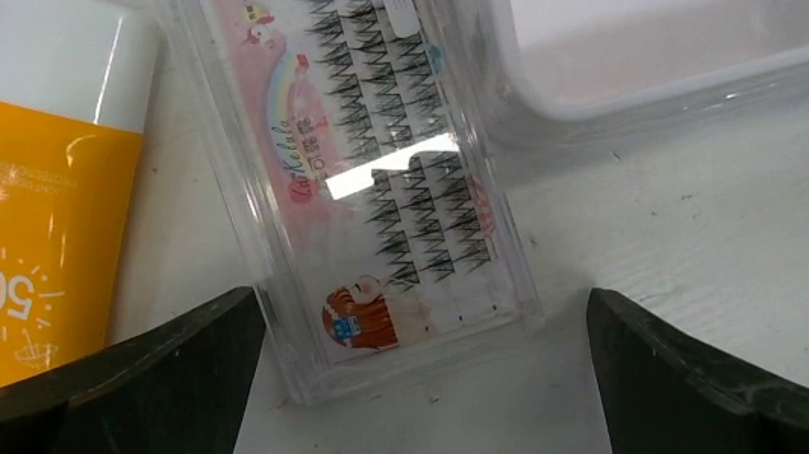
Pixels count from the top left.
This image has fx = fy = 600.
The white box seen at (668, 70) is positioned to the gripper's right.
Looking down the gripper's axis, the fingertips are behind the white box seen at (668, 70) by 4 centimetres.
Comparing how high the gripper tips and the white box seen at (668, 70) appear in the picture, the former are lower.
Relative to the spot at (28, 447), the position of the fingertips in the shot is higher.
